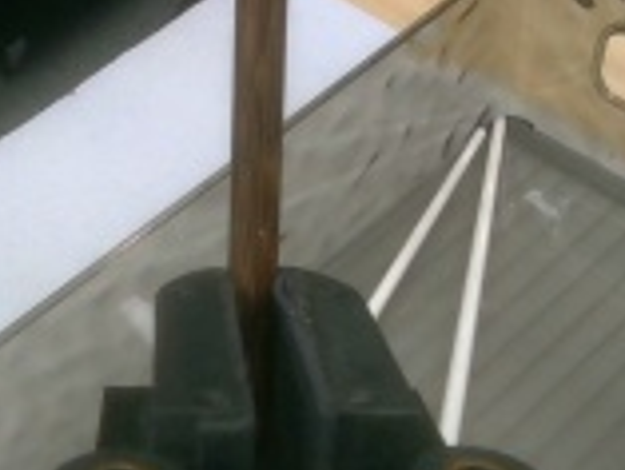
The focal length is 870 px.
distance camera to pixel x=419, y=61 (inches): 12
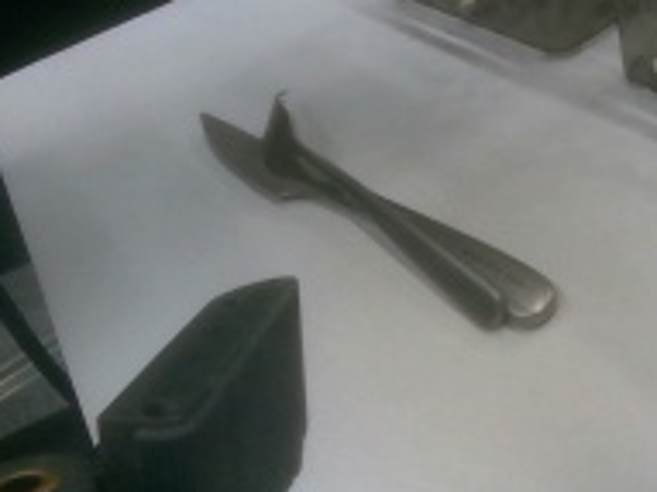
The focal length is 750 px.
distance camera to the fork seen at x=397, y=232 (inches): 11
